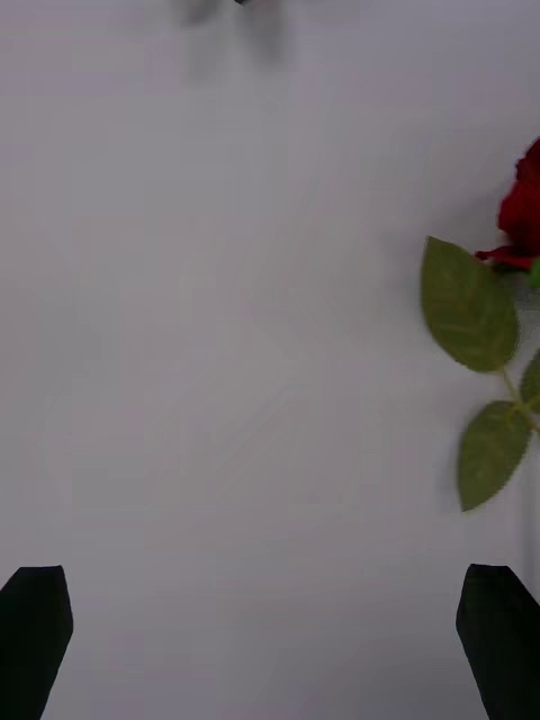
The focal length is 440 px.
Seen from the camera, the surface at [485, 497] lies at a depth of 8.8 in.
As far as I can tell, the surface at [429, 165] is 9.7 in from the camera.
Looking through the camera, the red rose at [522, 214] is about 7.3 in away.
The range from the camera to the surface at [159, 550] is 9.7 in.
The depth at the surface at [126, 42] is 10.9 in.
A straight line from the red rose at [522, 214] to the surface at [159, 550] would be 9.7 in long.
Seen from the camera, the surface at [183, 253] lies at a depth of 10.2 in.
As far as I can tell, the surface at [105, 208] is 10.6 in from the camera.
